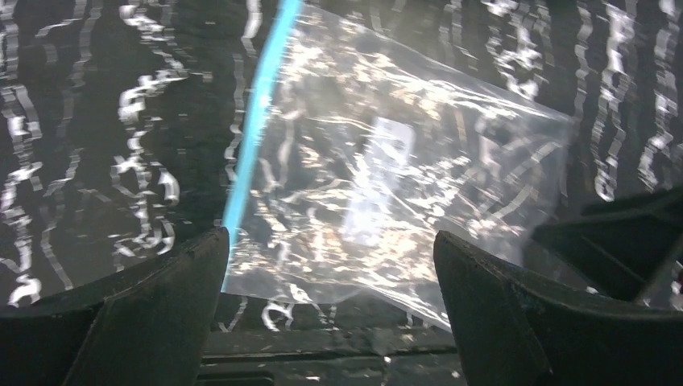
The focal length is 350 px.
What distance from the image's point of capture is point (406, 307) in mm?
346

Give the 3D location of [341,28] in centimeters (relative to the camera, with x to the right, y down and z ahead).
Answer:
(0.6, -14.9, 30.7)

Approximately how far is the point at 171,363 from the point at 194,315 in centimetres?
1.8

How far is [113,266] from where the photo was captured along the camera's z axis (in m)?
0.30

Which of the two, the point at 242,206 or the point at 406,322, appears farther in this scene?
the point at 406,322

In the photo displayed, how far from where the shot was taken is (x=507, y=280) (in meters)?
0.09

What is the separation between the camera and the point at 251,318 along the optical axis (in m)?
0.33

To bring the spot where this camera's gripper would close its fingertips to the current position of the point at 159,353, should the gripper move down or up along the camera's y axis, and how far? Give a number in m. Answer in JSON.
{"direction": "down", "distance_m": 0.025}

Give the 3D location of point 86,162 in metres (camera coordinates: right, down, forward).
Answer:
(-0.211, -0.029, 0.292)

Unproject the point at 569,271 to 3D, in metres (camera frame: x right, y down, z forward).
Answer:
(0.249, 0.080, 0.367)

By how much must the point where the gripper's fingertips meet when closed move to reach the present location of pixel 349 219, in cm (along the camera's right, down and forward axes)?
(1.5, 0.4, 17.9)

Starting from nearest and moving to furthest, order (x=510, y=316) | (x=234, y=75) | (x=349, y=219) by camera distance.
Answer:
(x=510, y=316), (x=234, y=75), (x=349, y=219)

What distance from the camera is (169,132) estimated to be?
0.978ft

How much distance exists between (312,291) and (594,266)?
0.23 m

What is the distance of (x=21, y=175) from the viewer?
0.29m

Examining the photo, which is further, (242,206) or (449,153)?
(449,153)

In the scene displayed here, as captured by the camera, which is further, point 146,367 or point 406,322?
point 406,322

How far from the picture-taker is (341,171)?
322mm

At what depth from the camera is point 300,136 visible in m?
0.31

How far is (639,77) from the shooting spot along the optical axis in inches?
13.85

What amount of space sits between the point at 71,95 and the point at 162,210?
0.12 m

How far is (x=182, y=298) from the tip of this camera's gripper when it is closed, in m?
0.06

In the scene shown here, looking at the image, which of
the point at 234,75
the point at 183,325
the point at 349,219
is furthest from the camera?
the point at 349,219

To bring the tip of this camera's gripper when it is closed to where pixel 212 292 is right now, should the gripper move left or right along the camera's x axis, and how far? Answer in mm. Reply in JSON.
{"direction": "left", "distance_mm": 44}

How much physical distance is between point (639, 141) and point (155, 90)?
47.7cm

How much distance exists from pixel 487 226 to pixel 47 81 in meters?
0.41

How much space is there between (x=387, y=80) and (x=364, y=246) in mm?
156
